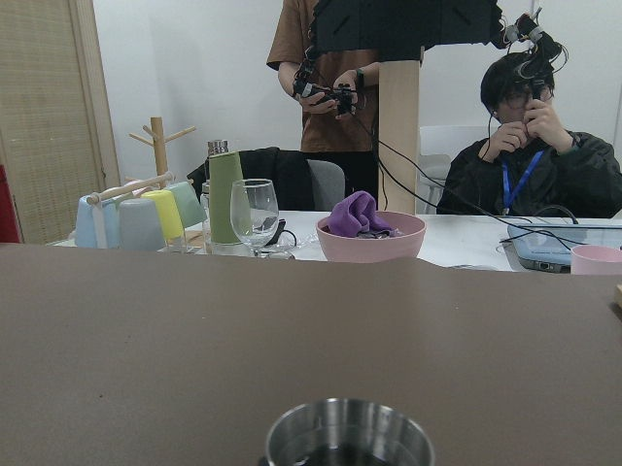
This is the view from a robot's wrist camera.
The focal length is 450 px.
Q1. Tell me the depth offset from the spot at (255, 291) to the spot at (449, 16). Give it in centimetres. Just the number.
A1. 50.6

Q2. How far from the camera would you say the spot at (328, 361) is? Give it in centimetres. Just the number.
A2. 37.7

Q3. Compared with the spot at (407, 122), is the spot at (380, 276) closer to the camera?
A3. yes

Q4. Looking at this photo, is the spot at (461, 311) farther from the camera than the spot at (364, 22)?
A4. no

